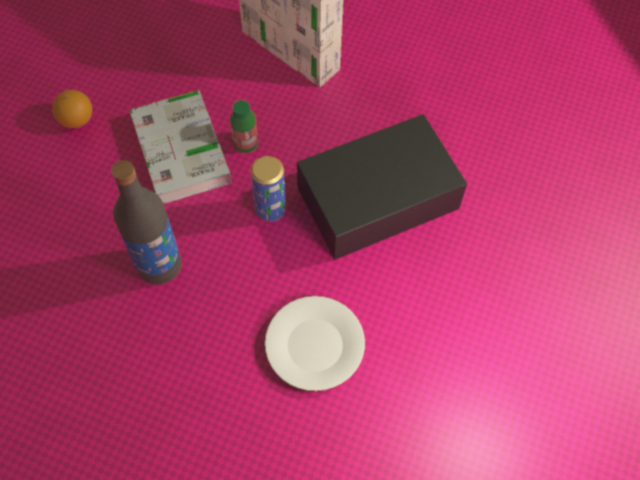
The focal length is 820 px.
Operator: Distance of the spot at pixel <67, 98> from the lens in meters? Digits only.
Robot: 1.47
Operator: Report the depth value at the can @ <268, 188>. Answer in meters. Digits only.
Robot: 1.33
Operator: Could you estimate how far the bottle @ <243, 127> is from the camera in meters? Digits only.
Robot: 1.43
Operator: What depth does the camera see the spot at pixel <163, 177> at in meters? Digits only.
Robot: 1.43
